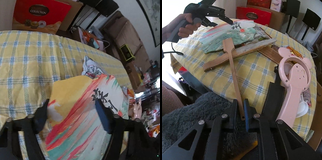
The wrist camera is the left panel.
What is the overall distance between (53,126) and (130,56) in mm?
692

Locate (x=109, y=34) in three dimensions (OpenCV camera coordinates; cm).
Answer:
(36.7, -53.6, 79.0)

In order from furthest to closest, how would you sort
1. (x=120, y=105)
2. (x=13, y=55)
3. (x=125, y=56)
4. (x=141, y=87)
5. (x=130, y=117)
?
(x=141, y=87) → (x=125, y=56) → (x=130, y=117) → (x=120, y=105) → (x=13, y=55)

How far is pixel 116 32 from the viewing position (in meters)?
0.775

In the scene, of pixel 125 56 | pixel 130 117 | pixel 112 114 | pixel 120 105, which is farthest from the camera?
pixel 125 56

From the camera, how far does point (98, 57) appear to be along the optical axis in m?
0.273

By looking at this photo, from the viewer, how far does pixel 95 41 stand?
64.2 cm

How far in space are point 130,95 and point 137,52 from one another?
1.340m

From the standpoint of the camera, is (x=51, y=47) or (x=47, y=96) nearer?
(x=47, y=96)

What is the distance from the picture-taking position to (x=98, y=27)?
91.8 cm

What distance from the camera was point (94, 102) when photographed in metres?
0.122

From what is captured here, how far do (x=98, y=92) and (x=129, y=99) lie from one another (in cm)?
19.5

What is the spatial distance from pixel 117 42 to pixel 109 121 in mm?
961

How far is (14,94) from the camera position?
0.092 m

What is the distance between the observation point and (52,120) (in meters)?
0.090

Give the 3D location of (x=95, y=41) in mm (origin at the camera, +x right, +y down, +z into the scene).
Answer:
(140, -335, 642)

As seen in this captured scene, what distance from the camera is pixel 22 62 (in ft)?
0.385

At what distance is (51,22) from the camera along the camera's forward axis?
362 millimetres

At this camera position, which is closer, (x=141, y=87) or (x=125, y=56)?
(x=125, y=56)

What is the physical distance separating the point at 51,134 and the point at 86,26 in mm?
1105

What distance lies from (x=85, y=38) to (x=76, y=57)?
1.669 feet

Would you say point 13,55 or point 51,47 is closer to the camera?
point 13,55

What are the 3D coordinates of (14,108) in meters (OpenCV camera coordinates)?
(-0.097, 0.043, 0.084)
